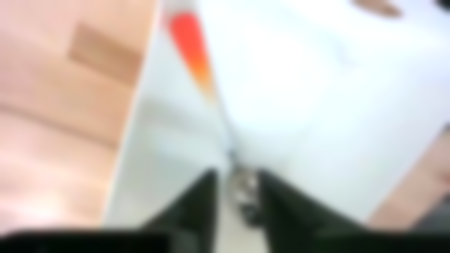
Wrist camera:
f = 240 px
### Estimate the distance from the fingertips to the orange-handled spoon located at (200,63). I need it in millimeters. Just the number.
83

